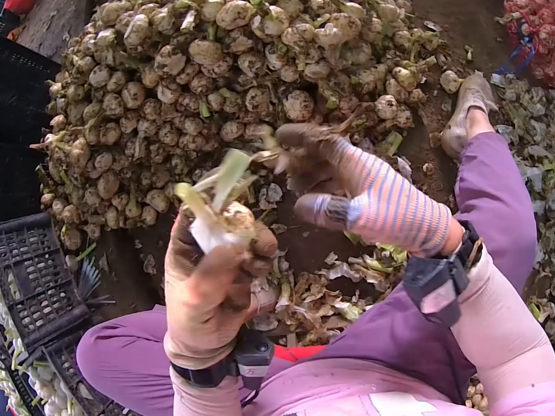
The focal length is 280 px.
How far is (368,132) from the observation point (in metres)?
0.531

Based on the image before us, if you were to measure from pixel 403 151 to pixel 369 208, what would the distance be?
0.434 metres

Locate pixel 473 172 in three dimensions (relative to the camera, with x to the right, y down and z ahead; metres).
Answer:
(0.297, -0.060, 0.341)

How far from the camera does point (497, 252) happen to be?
22.0cm

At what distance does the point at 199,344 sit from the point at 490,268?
253 mm

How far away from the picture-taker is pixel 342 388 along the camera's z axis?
247 millimetres

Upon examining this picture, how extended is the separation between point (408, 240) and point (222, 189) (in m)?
0.141

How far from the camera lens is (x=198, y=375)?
0.209 m

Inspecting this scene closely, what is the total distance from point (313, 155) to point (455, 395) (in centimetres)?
34.3

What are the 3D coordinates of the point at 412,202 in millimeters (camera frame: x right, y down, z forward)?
(101, -5, 189)

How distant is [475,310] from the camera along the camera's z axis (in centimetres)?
18.6

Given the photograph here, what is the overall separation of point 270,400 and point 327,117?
0.496 m

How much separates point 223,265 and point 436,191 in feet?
1.771

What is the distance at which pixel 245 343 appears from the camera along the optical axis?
22.4 cm

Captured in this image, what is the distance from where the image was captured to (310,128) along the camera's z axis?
22.0 centimetres

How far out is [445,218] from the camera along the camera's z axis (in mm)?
188

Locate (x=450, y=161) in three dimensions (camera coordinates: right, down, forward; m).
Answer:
(0.388, -0.114, 0.530)

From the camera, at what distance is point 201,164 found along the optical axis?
0.600 metres
